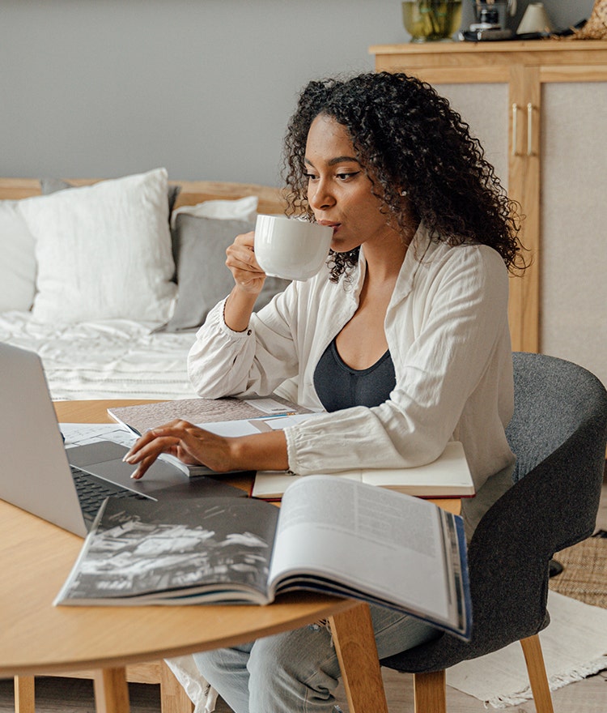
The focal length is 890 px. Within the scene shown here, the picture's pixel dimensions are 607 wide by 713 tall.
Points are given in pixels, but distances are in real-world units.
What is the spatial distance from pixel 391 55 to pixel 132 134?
3.54 feet

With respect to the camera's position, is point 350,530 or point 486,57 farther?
point 486,57

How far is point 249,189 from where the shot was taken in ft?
10.8

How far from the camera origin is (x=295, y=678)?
3.91 ft

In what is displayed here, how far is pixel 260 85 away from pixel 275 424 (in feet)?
7.64

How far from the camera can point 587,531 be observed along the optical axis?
1269 mm

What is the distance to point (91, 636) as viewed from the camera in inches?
29.5

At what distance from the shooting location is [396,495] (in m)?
0.95

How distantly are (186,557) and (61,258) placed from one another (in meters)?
2.29

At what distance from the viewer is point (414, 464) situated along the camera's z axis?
43.7 inches

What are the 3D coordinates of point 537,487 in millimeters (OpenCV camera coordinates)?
(314, 175, 1192)

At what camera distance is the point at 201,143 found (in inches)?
132

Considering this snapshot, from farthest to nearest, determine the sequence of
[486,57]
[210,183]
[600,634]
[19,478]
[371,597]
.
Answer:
[210,183], [486,57], [600,634], [19,478], [371,597]

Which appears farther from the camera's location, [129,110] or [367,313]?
[129,110]

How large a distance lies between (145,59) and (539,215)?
157 cm

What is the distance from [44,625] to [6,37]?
3096 millimetres

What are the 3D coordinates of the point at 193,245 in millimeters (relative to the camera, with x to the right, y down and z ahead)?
(-359, -362, 2914)

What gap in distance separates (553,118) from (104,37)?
1.67m

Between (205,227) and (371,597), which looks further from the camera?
(205,227)

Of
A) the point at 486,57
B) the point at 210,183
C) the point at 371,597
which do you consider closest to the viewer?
the point at 371,597

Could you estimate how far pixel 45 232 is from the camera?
3.00 meters

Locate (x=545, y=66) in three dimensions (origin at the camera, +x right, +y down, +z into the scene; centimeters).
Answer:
(75, -90, 276)

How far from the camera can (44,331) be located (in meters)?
2.81
